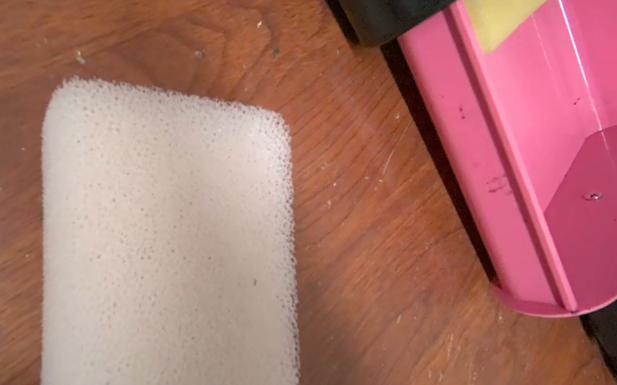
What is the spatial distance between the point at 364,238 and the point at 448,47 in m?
0.077

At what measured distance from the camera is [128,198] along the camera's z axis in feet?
0.299

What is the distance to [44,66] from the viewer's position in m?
0.101

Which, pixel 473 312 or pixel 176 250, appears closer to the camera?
pixel 176 250

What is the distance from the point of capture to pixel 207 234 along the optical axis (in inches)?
4.19

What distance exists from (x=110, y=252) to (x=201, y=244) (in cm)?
2.6

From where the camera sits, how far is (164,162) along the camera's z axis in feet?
0.326

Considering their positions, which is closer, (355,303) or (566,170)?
(355,303)

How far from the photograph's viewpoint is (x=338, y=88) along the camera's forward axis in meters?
0.183

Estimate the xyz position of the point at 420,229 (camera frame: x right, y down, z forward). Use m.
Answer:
(0.050, 0.018, 0.207)

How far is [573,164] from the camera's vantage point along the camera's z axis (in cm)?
31.1

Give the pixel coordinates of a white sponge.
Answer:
(165, 294)

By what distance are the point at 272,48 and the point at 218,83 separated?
31 mm

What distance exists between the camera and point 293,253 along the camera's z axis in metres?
0.153

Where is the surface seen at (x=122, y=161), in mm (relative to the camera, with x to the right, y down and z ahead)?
(-48, -8, 91)

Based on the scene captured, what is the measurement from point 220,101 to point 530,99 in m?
0.224

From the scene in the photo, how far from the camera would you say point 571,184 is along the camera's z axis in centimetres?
28.9
